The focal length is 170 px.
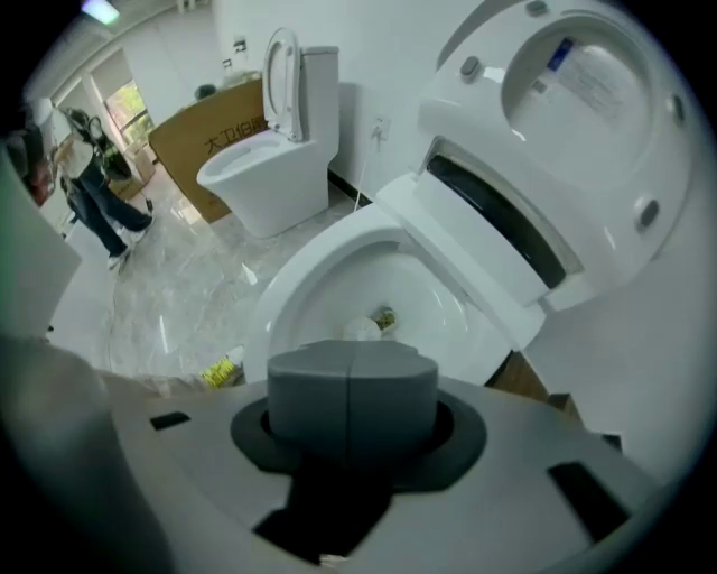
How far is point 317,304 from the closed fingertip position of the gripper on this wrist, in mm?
244

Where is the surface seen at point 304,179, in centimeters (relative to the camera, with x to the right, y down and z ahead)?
(-22.6, -43.3, 61.9)

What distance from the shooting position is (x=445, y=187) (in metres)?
0.238

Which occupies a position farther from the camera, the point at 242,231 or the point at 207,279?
the point at 242,231

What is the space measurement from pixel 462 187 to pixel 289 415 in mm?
328

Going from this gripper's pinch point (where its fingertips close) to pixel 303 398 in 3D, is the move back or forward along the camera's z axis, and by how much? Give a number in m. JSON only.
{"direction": "back", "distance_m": 0.053}

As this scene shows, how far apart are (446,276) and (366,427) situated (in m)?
0.348

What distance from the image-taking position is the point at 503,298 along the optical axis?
225 mm

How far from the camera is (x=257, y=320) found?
0.755 ft

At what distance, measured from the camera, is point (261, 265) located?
0.709 metres

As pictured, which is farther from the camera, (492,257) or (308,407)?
(492,257)

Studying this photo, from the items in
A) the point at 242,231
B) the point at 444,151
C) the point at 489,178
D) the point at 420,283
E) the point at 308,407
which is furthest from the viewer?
the point at 242,231

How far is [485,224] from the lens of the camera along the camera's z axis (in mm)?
212

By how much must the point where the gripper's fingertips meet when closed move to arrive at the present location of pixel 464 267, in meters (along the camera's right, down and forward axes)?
(0.182, -0.081, 0.146)

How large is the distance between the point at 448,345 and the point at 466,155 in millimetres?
357

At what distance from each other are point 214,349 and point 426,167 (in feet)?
2.978

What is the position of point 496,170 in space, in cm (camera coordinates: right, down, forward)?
(19.2, -15.7, 16.9)

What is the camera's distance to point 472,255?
0.245 metres

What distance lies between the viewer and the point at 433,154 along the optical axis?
237 mm

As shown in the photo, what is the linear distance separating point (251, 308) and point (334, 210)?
637 mm

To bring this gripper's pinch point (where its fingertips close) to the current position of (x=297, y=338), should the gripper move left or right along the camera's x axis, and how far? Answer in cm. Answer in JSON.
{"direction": "left", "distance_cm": 10.5}

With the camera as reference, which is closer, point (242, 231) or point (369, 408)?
point (369, 408)

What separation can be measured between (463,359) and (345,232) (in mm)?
318

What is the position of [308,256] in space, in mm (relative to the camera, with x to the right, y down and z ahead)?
(-85, -48, 281)

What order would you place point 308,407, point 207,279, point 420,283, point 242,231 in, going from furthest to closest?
point 242,231
point 207,279
point 420,283
point 308,407

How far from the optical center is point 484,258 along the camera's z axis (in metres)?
0.231

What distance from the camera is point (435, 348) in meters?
0.359
